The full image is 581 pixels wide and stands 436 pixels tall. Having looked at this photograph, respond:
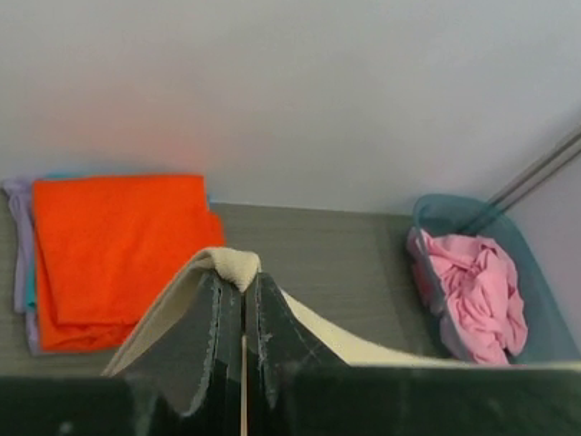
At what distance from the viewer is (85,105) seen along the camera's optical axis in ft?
2.034

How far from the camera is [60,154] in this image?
678mm

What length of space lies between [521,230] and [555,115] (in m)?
0.240

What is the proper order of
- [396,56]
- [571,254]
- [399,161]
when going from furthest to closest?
[571,254]
[399,161]
[396,56]

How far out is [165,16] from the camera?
1.804 ft

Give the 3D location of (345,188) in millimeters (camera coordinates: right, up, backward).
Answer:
(86, 48, -916)

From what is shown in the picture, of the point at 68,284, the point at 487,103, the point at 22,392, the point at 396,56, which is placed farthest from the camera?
the point at 487,103

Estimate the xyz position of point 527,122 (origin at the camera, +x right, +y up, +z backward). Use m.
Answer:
(0.362, 0.147, -0.882)

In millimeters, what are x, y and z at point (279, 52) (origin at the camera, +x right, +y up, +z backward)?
(-13, 186, -631)

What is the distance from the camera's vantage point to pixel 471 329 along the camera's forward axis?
0.894 meters

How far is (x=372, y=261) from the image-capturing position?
940mm

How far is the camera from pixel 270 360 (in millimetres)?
82

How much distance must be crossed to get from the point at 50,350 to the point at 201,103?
327 millimetres

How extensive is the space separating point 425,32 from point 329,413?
686 millimetres

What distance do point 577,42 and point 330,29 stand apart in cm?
35.2

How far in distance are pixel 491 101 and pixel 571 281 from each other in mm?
354

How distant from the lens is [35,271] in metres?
0.626

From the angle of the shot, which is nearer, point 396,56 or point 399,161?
point 396,56

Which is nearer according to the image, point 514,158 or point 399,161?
point 399,161

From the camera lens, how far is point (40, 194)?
65.7 cm

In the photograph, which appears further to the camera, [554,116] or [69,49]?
[554,116]

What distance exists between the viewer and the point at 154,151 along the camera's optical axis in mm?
718

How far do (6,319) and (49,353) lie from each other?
2.49 inches
